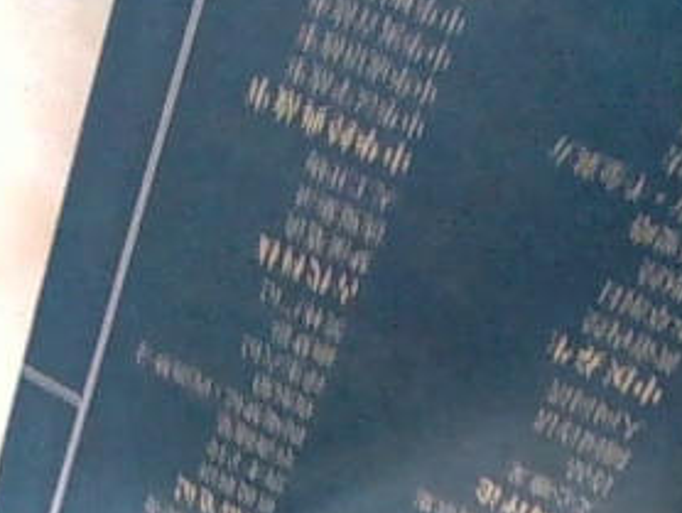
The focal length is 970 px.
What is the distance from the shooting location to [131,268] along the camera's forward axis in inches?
4.14

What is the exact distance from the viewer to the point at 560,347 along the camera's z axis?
0.290 feet

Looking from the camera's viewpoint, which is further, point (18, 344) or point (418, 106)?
point (18, 344)

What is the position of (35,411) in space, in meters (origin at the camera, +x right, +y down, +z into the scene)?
(-0.036, 0.018, 0.116)

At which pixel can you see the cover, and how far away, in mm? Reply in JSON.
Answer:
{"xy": [614, 168], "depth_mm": 82}

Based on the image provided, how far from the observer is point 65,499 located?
11.7 cm

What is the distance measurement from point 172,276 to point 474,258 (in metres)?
0.033

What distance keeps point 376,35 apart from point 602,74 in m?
0.021

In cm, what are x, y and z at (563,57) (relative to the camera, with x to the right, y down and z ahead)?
(1.9, -1.7, 8.2)

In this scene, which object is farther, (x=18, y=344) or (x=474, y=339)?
(x=18, y=344)

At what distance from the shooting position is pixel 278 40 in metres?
0.093

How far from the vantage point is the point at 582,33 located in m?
0.081

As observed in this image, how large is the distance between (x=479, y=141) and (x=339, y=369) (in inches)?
1.08

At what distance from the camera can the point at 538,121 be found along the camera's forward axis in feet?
0.276

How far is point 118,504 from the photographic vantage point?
0.113 meters

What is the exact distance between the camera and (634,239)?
8.3cm
